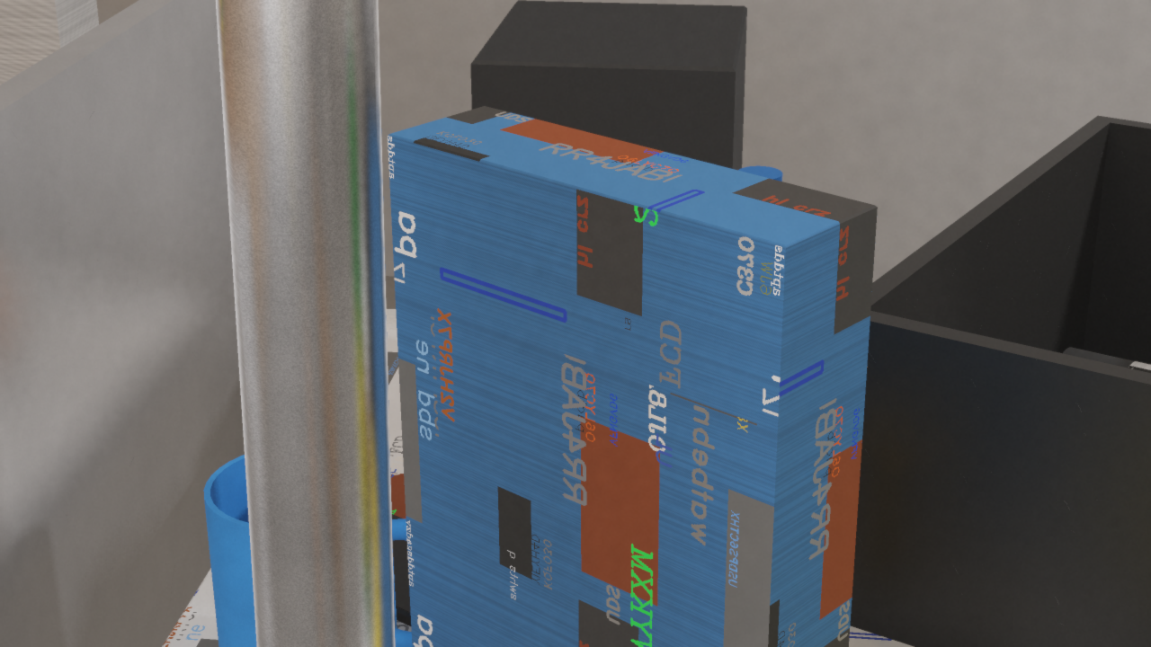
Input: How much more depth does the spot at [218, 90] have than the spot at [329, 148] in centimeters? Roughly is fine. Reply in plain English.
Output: The spot at [218, 90] is farther by 65cm.
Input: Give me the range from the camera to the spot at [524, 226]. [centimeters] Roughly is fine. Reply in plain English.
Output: Around 67cm.
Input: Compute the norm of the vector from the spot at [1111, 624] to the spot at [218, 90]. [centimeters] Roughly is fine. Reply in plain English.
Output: ~64cm
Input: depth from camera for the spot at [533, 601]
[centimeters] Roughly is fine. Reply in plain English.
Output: Around 74cm.
